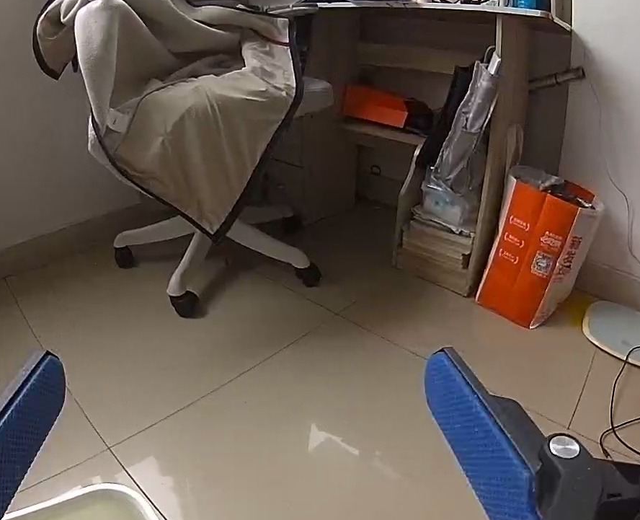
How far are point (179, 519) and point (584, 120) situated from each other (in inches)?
48.52

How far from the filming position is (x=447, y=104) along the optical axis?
0.964 m

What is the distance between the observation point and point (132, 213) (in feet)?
4.385

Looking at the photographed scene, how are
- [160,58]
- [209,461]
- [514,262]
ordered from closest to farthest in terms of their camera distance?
[209,461] < [160,58] < [514,262]

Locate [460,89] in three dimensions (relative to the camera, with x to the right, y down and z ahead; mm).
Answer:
(326, -372, 917)

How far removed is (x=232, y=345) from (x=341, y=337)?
23.5cm

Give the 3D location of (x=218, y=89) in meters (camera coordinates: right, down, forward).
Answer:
(-0.180, -0.313, 0.759)

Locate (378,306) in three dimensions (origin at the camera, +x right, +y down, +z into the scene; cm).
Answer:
(14.2, 11.1, 107.1)

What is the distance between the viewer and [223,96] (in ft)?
2.466

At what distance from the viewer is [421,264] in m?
1.175

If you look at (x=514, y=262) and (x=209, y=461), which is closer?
(x=209, y=461)

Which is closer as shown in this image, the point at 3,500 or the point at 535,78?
the point at 3,500

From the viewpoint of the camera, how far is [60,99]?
1.032m

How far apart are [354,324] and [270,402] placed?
0.967ft

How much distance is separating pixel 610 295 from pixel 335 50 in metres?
1.102

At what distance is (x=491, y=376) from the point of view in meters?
0.859

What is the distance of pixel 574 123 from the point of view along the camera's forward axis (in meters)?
0.999

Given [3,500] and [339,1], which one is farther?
[339,1]

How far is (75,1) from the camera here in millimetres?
718

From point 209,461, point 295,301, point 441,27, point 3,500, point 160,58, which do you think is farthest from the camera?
point 441,27

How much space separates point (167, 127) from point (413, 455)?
70.9 centimetres

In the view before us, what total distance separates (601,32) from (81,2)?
121.4cm

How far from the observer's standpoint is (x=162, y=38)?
2.619 feet
